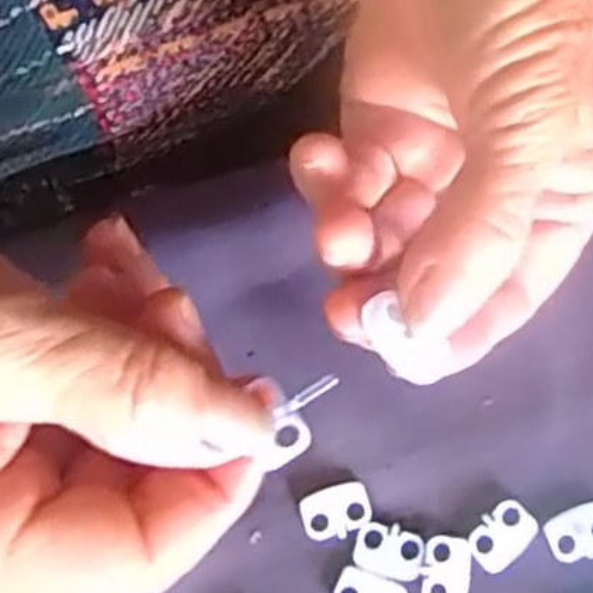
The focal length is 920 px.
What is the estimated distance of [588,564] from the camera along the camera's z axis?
0.804 feet

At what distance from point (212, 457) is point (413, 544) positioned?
9.0 centimetres

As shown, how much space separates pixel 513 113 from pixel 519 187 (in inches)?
0.64

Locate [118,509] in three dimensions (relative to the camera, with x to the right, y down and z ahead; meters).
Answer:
(-0.033, 0.040, 0.181)

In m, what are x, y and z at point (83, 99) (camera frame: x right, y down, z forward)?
(-0.065, -0.062, 0.293)

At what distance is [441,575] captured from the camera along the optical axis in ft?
0.812

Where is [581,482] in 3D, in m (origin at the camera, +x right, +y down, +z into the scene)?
(0.079, 0.052, 0.251)

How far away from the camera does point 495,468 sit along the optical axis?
254mm

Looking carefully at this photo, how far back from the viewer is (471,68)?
202 millimetres

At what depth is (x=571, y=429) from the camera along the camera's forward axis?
25.5 cm

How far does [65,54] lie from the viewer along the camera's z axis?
0.878ft

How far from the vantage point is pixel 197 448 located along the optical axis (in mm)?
181

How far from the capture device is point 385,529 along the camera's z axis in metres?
0.252

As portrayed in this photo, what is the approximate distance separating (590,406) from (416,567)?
0.216 feet

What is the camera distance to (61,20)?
0.261m
